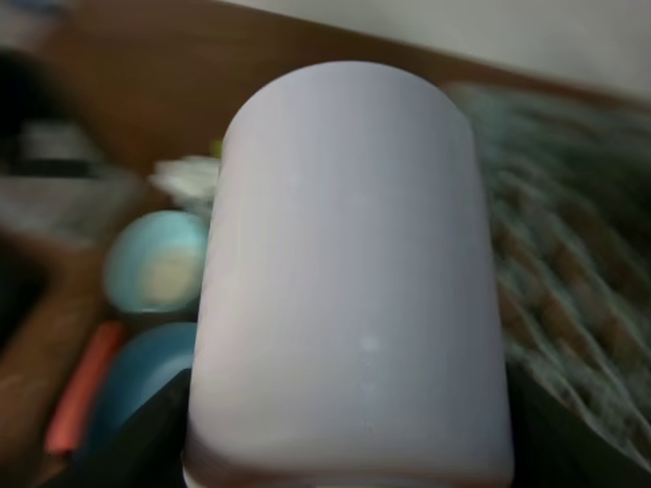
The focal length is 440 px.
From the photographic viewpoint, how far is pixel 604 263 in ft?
1.310

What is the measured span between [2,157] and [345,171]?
0.246 meters

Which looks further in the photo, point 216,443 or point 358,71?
point 358,71

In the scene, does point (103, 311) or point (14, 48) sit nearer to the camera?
point (103, 311)

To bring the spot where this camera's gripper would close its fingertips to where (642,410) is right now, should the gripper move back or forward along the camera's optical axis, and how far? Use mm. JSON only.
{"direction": "forward", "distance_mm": 254}

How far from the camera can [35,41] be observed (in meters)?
0.840

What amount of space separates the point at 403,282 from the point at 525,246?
15.66 inches

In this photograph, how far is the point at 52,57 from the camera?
80.6cm

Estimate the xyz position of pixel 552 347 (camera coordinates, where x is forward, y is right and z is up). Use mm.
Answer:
(387, 207, -95)

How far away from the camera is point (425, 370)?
2.84 inches

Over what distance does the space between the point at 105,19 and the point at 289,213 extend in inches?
35.71

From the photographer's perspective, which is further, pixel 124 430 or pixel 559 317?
pixel 559 317

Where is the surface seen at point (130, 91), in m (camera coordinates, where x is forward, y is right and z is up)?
(0.708, -0.304, 0.240)

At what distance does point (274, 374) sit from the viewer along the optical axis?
0.235ft

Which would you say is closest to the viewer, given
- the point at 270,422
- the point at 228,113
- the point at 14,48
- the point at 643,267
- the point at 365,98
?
the point at 270,422

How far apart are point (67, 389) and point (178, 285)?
17.9cm

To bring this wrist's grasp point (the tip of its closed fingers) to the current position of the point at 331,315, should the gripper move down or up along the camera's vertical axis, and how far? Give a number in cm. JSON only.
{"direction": "up", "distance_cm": 2.2}

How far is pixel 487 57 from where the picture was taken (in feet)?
1.747

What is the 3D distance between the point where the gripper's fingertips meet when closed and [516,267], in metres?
0.378

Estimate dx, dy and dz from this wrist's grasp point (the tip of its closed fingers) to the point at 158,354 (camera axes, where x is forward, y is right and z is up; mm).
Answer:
(388, -184, -84)

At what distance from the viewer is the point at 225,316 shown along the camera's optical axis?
0.083m

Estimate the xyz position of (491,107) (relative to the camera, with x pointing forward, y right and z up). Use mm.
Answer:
(431, 167, 137)

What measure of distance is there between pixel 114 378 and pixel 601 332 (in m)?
0.484

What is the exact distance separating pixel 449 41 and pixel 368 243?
55.1 centimetres

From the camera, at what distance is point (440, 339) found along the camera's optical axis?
0.076 metres

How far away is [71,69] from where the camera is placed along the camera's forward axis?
0.775m

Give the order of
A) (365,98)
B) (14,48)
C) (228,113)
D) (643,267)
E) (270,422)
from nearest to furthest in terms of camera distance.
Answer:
(270,422) → (365,98) → (643,267) → (228,113) → (14,48)
